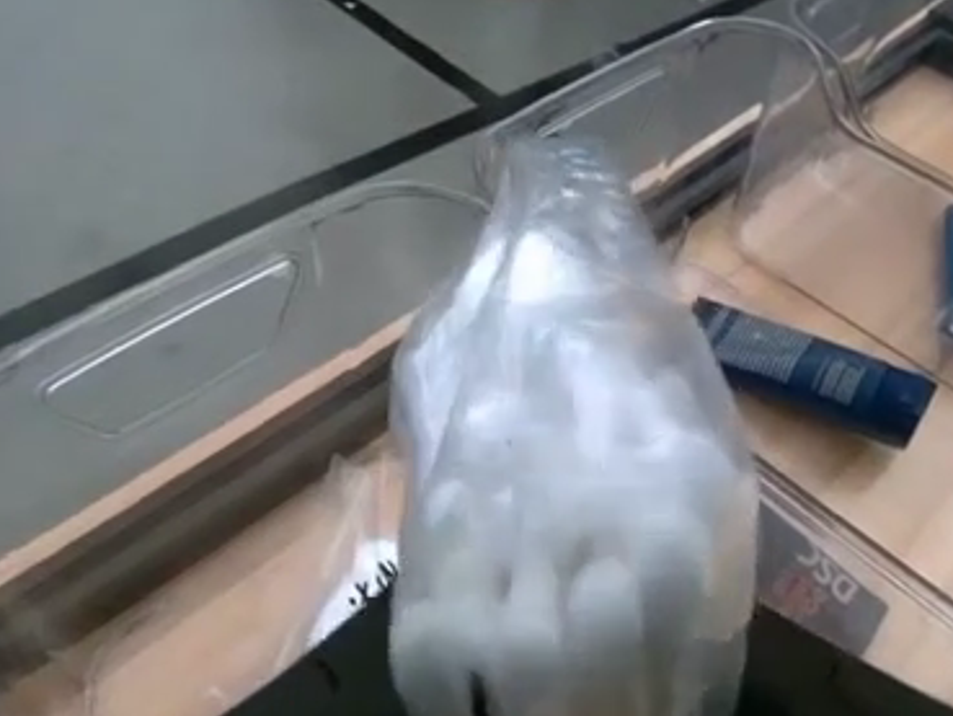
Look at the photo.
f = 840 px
<question>If this image were projected onto a thin screen and watched from behind the screen, would the white crinkly packet at (566, 494) appear to the right or left of the black tube? Answer in JSON.</question>
<answer>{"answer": "right"}</answer>
<question>When shrinking the frame from the left edge only, which survives the crop longest, the white crinkly packet at (566, 494) or the black tube? Answer in JSON.</question>
<answer>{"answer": "the black tube"}</answer>
<question>If the photo is trimmed a little at a time from the top, which of the white crinkly packet at (566, 494) or the black tube gets cut off first? Answer in JSON.</question>
<answer>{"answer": "the black tube"}</answer>
<question>If the robot must leave behind whichever item appears nearer the bottom of the photo, which of the white crinkly packet at (566, 494) or the black tube does it take? Answer in JSON.</question>
<answer>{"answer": "the black tube"}</answer>
<question>Does `assert z(the white crinkly packet at (566, 494)) <= z(the black tube)` pass, with z the distance along the camera's optical axis? Answer in JSON.</question>
<answer>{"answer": "yes"}</answer>
